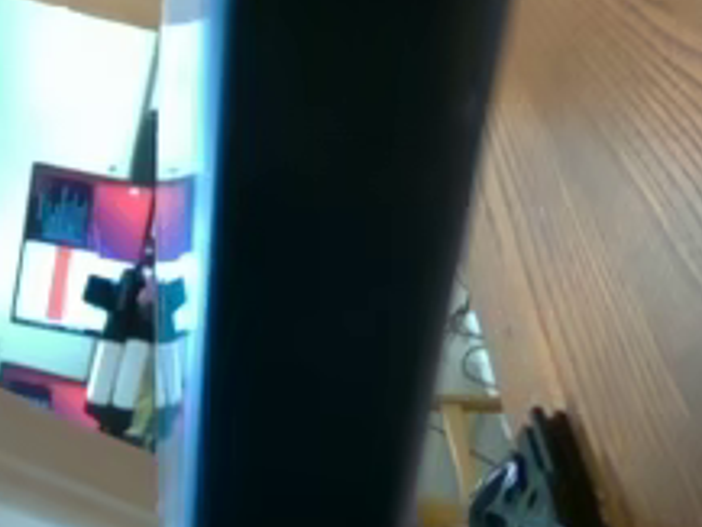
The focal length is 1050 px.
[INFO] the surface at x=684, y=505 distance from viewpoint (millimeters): 462
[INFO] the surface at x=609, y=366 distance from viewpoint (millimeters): 554
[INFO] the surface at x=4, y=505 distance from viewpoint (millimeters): 355
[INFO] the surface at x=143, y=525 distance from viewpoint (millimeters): 381
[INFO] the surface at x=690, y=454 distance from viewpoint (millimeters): 467
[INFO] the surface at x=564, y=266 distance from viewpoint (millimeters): 632
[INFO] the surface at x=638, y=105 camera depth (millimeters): 585
